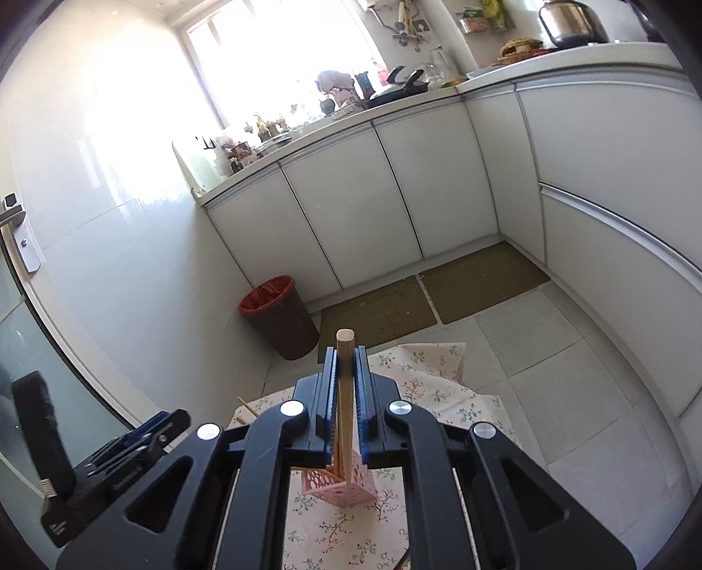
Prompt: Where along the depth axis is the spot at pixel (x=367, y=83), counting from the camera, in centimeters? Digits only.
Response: 121.7

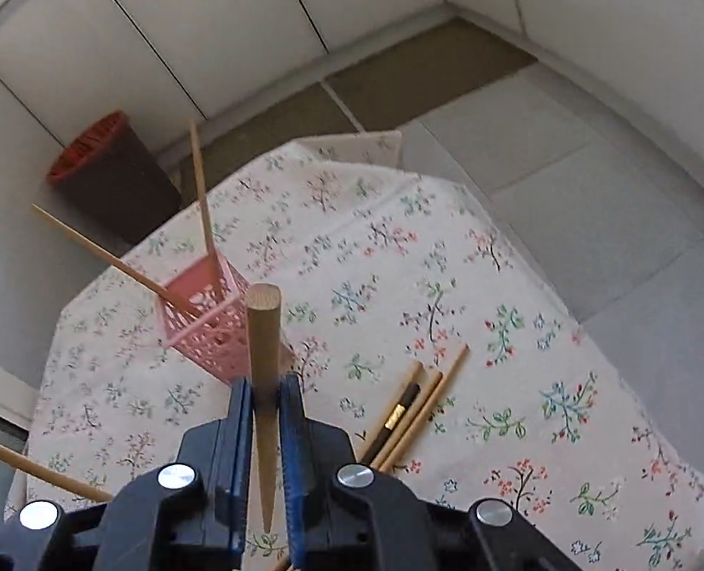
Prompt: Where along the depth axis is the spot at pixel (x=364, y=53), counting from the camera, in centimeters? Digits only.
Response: 120.1

